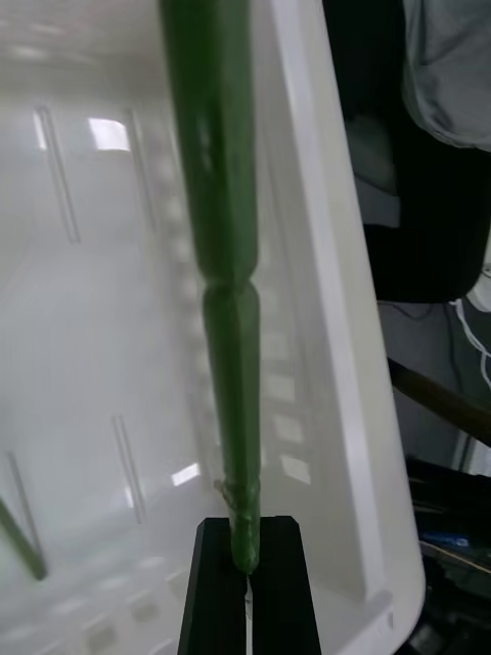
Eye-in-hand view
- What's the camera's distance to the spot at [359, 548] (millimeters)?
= 207
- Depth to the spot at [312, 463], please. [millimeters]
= 220
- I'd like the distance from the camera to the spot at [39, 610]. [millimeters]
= 218
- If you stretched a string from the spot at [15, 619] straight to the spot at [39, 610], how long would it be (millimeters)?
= 11
